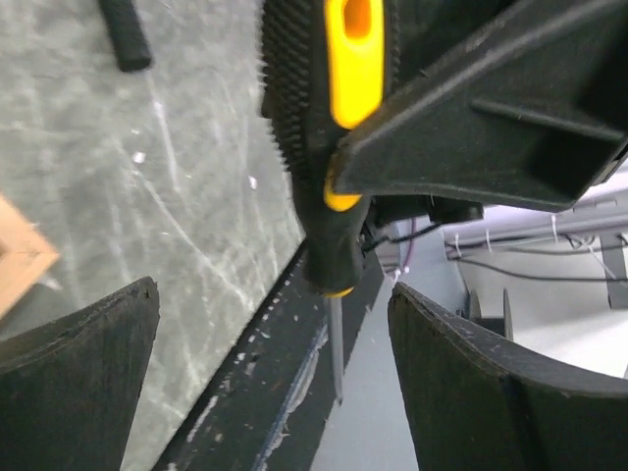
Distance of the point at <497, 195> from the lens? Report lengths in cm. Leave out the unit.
11.6

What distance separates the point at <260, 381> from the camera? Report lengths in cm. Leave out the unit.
29.9

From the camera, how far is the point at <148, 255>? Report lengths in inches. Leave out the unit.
9.3

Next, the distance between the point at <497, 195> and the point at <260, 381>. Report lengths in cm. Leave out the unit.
23.2

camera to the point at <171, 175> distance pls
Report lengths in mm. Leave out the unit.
260

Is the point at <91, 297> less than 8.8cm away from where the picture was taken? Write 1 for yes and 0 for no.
0

